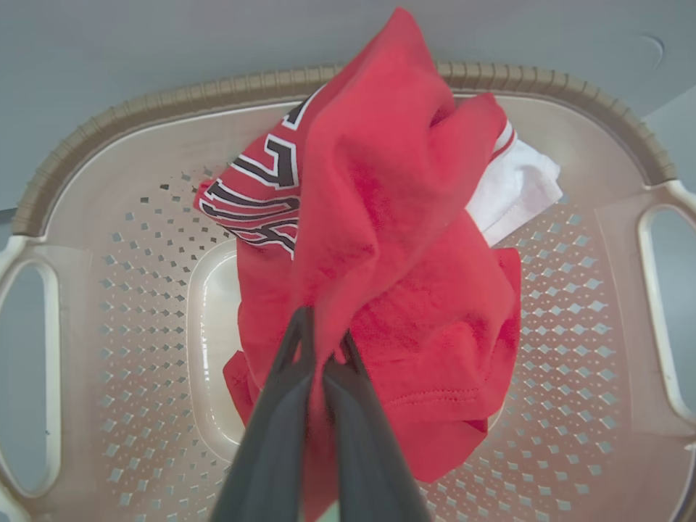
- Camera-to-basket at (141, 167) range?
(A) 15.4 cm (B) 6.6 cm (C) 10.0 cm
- A
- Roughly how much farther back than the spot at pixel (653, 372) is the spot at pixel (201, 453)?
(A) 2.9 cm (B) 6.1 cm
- B
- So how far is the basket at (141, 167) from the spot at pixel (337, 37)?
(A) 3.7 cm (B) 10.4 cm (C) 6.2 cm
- B
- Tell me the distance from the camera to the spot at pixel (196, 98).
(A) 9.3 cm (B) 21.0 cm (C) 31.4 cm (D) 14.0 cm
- D
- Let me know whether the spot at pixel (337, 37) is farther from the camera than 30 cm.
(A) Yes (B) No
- B
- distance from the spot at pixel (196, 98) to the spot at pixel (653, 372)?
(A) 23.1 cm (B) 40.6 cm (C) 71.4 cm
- A
